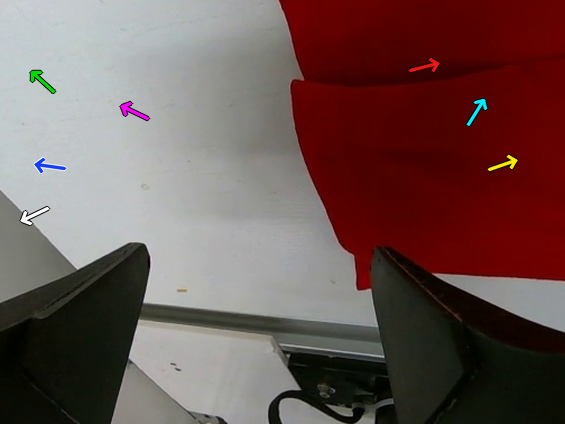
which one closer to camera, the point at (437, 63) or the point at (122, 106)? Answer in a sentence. Of the point at (437, 63) and the point at (122, 106), nearest the camera position is the point at (437, 63).
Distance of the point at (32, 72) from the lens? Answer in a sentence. The point at (32, 72) appears at a camera distance of 7.9 in.
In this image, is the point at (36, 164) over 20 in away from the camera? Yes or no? No.
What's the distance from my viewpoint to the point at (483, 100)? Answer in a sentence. The depth of the point at (483, 100) is 5.9 in.
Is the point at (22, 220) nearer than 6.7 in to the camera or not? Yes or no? No.
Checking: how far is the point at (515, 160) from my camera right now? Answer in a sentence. The distance from the camera to the point at (515, 160) is 6.4 in.
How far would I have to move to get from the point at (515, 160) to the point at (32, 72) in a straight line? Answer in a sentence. The direct distance between the point at (515, 160) and the point at (32, 72) works out to 8.3 in.
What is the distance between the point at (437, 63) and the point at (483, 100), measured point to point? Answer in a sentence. distance from the point at (437, 63) to the point at (483, 100) is roughly 0.8 in
